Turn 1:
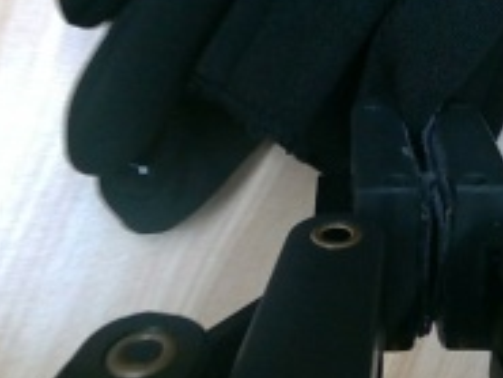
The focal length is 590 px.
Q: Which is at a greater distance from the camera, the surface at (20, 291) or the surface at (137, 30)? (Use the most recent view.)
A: the surface at (20, 291)
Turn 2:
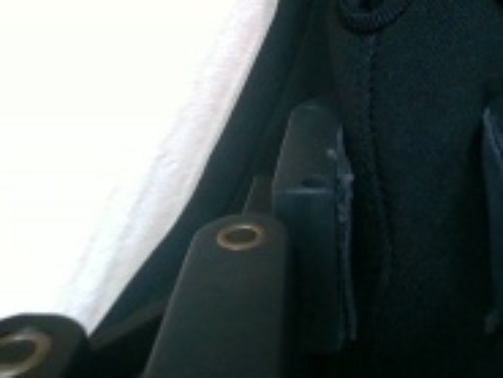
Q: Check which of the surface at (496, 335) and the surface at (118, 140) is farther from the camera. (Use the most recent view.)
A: the surface at (118, 140)
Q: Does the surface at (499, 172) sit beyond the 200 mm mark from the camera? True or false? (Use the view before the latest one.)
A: false
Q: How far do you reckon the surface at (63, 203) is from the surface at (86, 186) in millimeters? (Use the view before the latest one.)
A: 7 mm
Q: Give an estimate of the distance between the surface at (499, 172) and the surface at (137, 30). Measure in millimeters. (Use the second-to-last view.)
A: 81 mm
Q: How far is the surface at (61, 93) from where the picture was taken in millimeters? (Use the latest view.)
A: 130 mm
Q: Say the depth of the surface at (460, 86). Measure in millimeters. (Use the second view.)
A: 84 mm
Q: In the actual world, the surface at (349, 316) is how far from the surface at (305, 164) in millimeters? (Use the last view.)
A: 23 mm
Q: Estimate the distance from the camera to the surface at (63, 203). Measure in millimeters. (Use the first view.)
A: 160 mm
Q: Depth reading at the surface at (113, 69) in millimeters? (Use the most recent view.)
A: 129 mm
